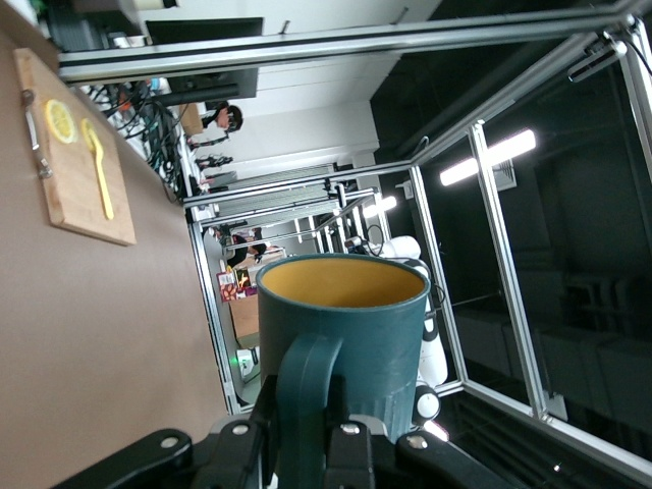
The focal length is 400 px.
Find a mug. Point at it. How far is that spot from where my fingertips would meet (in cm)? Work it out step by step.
Where the fingertips would meet: at (304, 398), depth ≈ 16.4 cm
Mug: at (340, 315), depth ≈ 14.4 cm
Forward = object depth - fingertip depth = 14.4 - 16.4 = -2.0 cm
Right of the fingertips ≈ 1.5 cm
Down from the fingertips ≈ -3.8 cm
Total distance = √(forward² + right² + down²) = √((-2.0)² + 1.5² + (-3.8)²) = 4.5 cm
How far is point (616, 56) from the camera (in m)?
0.823
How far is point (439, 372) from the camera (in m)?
1.435
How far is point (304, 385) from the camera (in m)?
0.132
